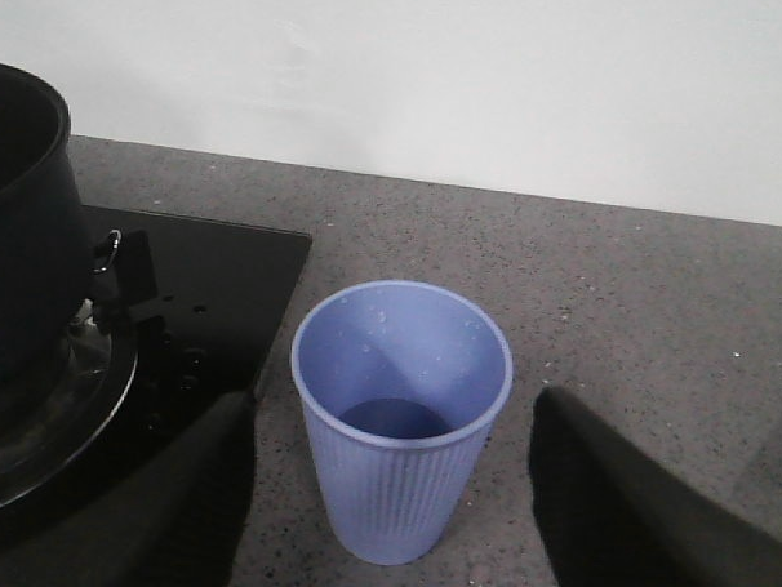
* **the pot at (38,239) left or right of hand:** left
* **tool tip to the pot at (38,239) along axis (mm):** 142
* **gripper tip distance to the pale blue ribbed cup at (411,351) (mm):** 165
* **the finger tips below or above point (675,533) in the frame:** above
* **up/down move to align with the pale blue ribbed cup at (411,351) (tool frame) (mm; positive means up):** -65
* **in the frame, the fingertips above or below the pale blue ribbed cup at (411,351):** below
